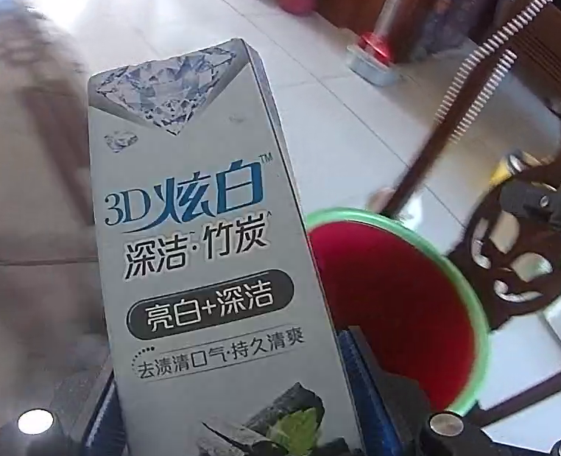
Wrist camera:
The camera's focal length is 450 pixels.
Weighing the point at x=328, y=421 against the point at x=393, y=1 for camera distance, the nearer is the point at x=328, y=421.
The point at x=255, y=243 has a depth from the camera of 97 millimeters.
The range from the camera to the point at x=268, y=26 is 2117 millimeters.
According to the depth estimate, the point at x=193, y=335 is 91 millimeters from the camera.
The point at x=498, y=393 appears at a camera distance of 1181 millimeters.
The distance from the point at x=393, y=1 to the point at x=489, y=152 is 827 millimeters.
